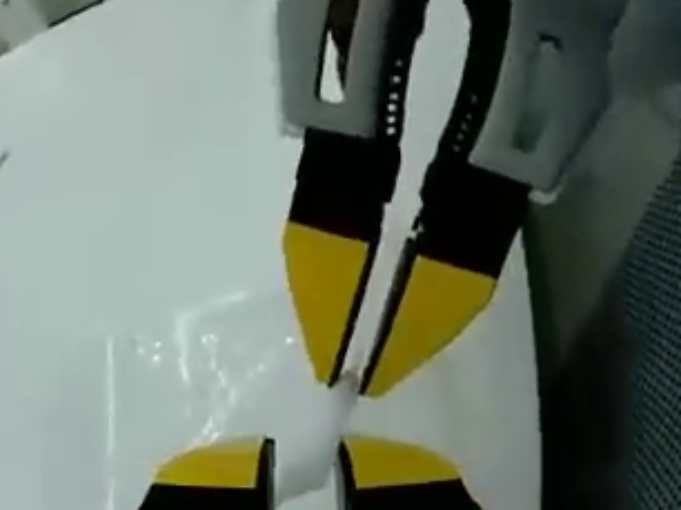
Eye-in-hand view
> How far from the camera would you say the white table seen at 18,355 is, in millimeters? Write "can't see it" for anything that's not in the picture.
298mm.
